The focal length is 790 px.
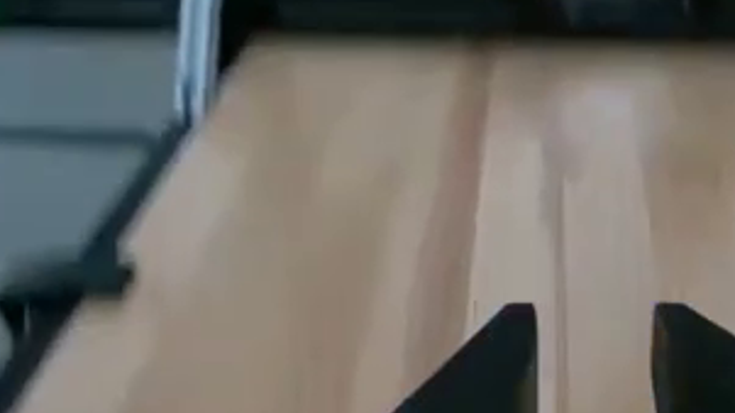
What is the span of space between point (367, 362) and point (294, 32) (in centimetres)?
33.6

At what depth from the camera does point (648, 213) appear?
41.3 centimetres

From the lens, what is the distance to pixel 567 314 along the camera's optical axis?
364 millimetres

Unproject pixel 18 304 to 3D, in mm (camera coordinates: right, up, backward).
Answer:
(-162, -46, -410)

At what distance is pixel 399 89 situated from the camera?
1.780 ft

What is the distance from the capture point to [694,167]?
44.3cm

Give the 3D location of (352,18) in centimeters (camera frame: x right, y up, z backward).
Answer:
(-0.9, 14.1, -60.4)

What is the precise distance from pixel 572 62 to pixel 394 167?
0.571 feet

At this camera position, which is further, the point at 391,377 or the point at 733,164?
the point at 733,164

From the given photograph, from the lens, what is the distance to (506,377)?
0.261 ft

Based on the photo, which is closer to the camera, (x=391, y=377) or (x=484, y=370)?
(x=484, y=370)

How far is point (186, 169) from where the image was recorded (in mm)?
490

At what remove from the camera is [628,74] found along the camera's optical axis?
1.756 feet

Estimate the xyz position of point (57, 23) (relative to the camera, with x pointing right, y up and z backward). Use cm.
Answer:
(-22.8, 13.8, -64.3)

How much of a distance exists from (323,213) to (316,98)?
126mm

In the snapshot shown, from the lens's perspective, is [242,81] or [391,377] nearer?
[391,377]

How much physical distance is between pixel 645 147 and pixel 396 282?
18.4 cm

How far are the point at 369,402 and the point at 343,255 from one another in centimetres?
9.7

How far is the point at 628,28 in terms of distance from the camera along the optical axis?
558 millimetres

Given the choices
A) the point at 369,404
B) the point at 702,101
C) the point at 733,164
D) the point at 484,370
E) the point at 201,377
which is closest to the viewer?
the point at 484,370

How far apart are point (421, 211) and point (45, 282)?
185mm

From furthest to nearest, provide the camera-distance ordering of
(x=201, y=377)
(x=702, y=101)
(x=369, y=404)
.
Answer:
(x=702, y=101) → (x=201, y=377) → (x=369, y=404)

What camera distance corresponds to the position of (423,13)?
59.5 cm
